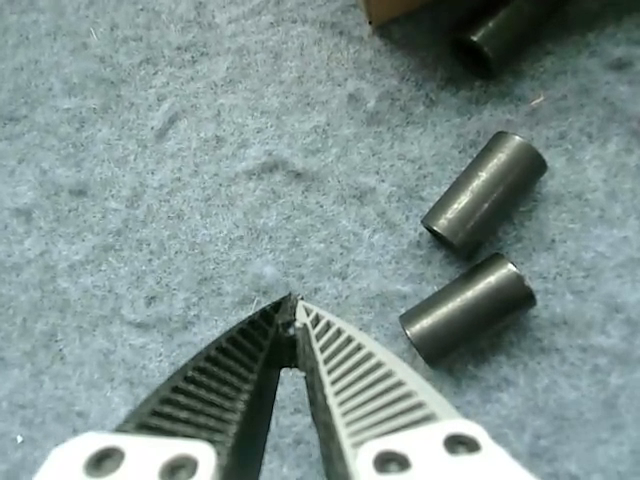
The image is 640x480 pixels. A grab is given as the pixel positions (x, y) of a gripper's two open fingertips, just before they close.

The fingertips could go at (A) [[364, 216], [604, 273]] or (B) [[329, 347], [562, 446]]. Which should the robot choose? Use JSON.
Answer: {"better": "A", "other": "slips"}

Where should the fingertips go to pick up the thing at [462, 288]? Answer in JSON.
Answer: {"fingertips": [[357, 231], [609, 287]]}

